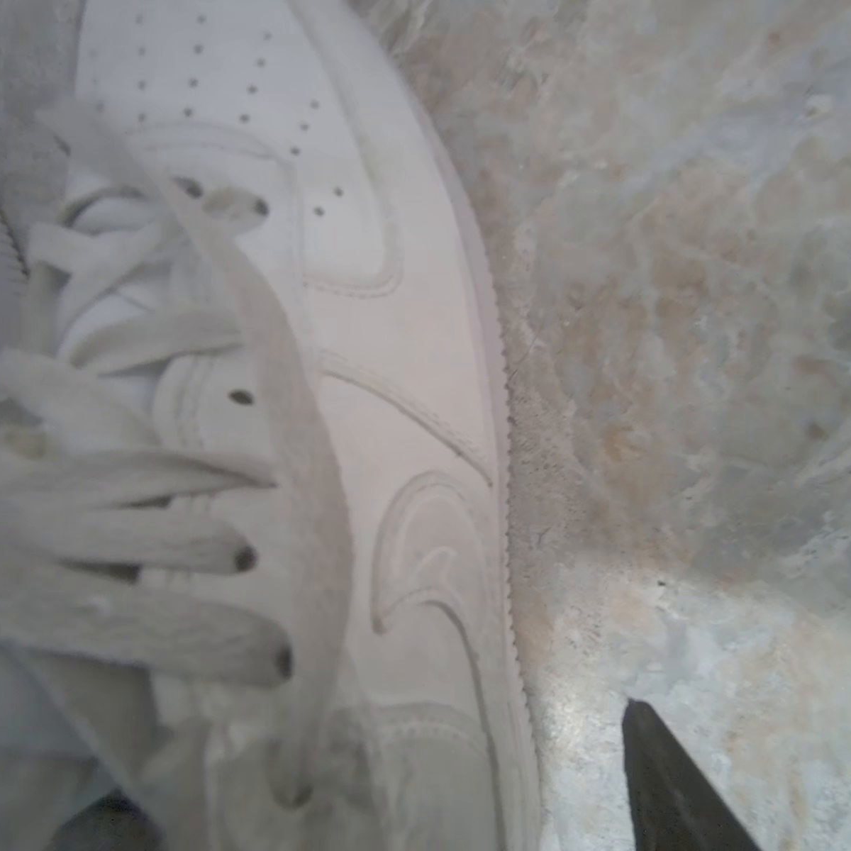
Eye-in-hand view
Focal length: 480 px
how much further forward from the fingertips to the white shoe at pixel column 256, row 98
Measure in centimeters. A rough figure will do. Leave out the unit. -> 6
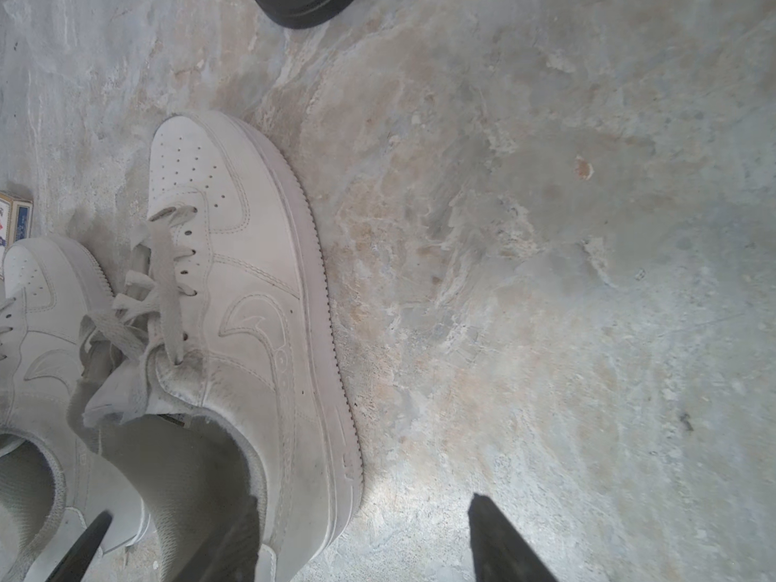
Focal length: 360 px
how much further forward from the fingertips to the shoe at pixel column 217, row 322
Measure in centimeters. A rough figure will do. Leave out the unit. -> 11
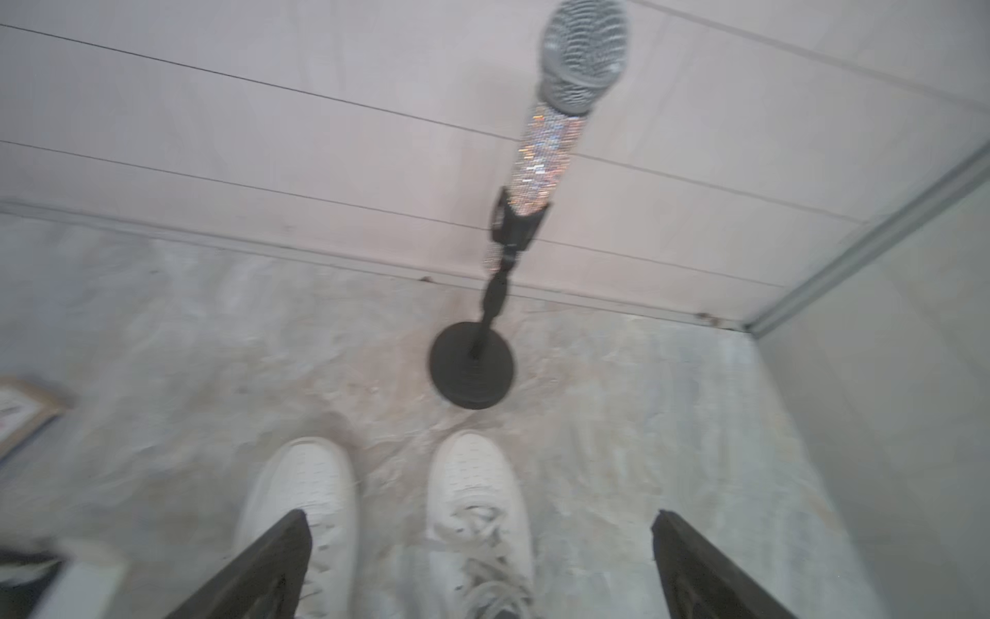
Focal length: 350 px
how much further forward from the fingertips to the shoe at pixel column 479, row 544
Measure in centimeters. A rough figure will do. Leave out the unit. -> 13
